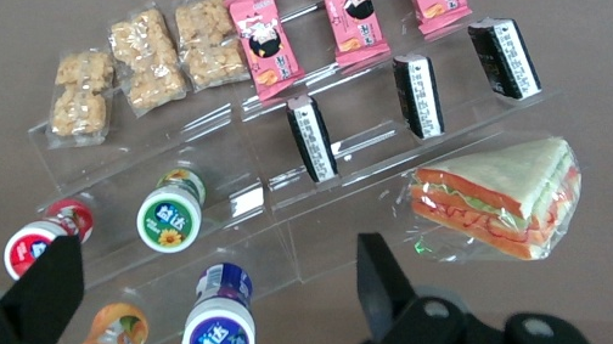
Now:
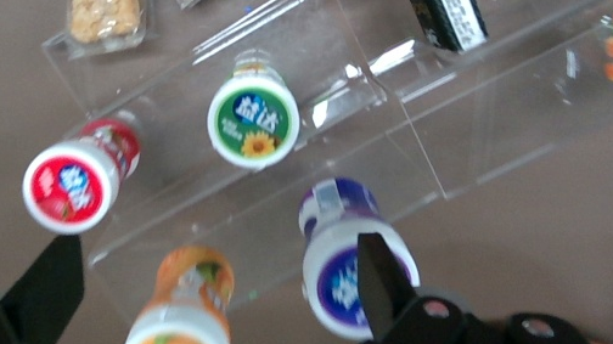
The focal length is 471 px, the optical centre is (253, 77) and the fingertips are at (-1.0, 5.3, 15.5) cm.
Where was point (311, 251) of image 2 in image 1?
[190, 317]
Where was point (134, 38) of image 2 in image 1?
[99, 137]
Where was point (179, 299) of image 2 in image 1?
[103, 343]
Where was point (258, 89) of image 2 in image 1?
[173, 201]
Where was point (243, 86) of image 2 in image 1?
[163, 198]
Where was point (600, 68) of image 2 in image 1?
[408, 202]
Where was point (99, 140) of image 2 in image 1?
[62, 220]
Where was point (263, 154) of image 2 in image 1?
[173, 244]
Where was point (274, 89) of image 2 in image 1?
[183, 201]
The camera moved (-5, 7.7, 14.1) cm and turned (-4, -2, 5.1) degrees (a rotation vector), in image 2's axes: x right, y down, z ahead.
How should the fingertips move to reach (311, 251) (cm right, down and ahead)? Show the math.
Match in image 1: (190, 317)
Lens distortion: small
With the camera's turn undone = (190, 317) rotated by (4, 2, -5.1) degrees = (228, 280)
Parallax in x = 228 - 311 = -83 px
Pixels from centre = 228 - 253 = -25 px
Depth = (focal length × move right - pixels from centre × move ahead) / parallax = (471 × (-5) - (-25) × 14.1) / (-83) = (-2355 - (-352.5)) / (-83) = -2002.5 / (-83) = 24.1 cm
Right of the camera = (x - centre x) × depth / focal length = (311 - 253) × 24.1 / 471 = 3.0 cm
Down from the camera = (y - centre y) × depth / focal length = (251 - 77) × 24.1 / 471 = 8.9 cm
From the fingertips = (right, down, depth) - fingertips = (3.0, 8.9, 24.1) - (-1.0, 5.3, 15.5) = (4.0, 3.6, 8.6) cm
Is that point where the fingertips would close? no
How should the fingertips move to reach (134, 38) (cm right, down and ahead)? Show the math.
Match in image 1: (99, 137)
Lens distortion: small
With the camera's turn undone = (99, 137) rotated by (4, 2, -5.1) degrees = (122, 116)
Parallax in y = 116 - 38 = 78 px
Pixels from centre = 116 - 77 = 39 px
Depth = (focal length × move down - pixels from centre × move ahead) / parallax = (471 × 7.7 - 39 × 14.1) / 78 = (3626.7 - 549.9) / 78 = 3076.8 / 78 = 39.4 cm
Right of the camera = (x - centre x) × depth / focal length = (134 - 253) × 39.4 / 471 = -10.0 cm
Down from the camera = (y - centre y) × depth / focal length = (38 - 77) × 39.4 / 471 = -3.3 cm
From the fingertips = (right, down, depth) - fingertips = (-10.0, -3.3, 39.4) - (-1.0, 5.3, 15.5) = (-9.0, -8.6, 23.9) cm
Is that point where the fingertips would close? no
